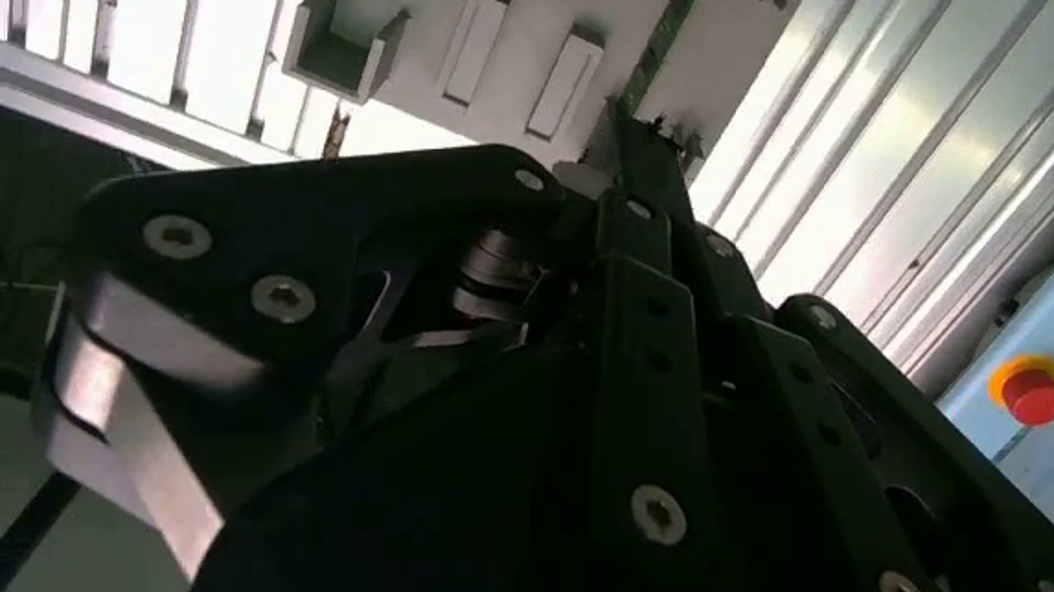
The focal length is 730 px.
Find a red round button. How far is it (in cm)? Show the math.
Pixel: (1036, 399)
Opposite edges: (1014, 416), (1053, 377)
Size in the image = √((1053 − 1014)² + (416 − 377)²) = 55 px
Real size ≈ 2.8 cm
Depth = focal length × real size ÷ size in the image = 730 × 2.8 ÷ 55 = 37.2 cm
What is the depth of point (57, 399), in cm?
7.8
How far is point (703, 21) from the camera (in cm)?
33.4
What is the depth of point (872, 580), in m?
0.07
